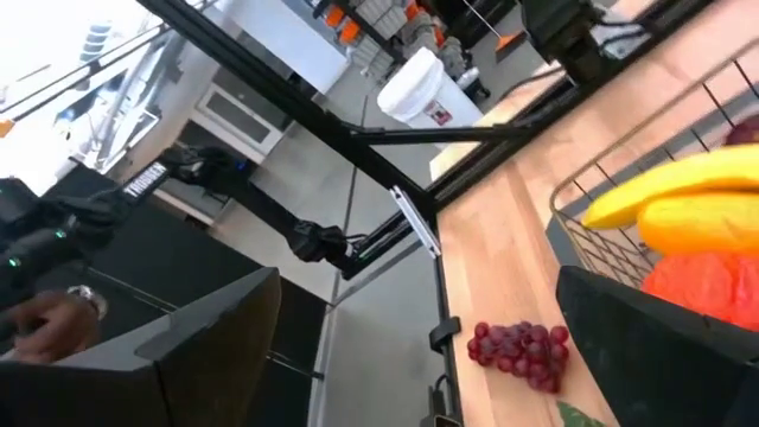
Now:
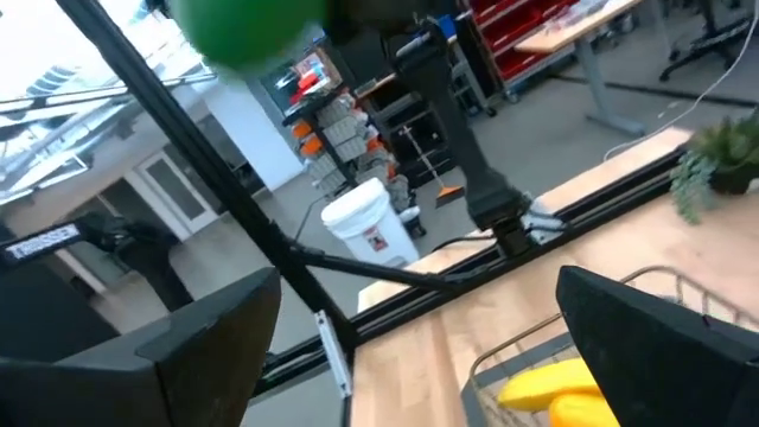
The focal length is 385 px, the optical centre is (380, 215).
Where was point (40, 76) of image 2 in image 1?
[85, 41]
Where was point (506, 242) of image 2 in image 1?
[578, 69]
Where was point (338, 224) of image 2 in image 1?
[397, 108]
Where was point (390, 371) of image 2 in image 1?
[474, 227]
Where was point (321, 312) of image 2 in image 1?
[396, 187]
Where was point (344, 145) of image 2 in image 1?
[382, 20]
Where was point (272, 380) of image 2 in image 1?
[366, 258]
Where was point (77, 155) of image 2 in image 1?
[146, 109]
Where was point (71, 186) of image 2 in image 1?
[152, 139]
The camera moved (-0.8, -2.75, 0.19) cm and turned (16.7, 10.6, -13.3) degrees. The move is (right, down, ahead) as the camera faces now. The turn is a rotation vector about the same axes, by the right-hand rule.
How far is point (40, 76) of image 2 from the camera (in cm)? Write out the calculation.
In image 1: (85, 41)
Lens distortion: small
Corrected for the turn = (85, 41) rotated by (-16.7, -10.6, 13.3) degrees = (39, 75)
Parallax in x = 39 - 40 = -1 px, too small to triangulate
Depth ≈ 354.8 cm
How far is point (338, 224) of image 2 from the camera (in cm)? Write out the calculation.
In image 1: (397, 108)
Lens distortion: small
Corrected for the turn = (397, 108) rotated by (-16.7, -10.6, 13.3) degrees = (337, 220)
Parallax in y = 220 - 224 = -4 px, too small to triangulate
Depth ≈ 236.5 cm
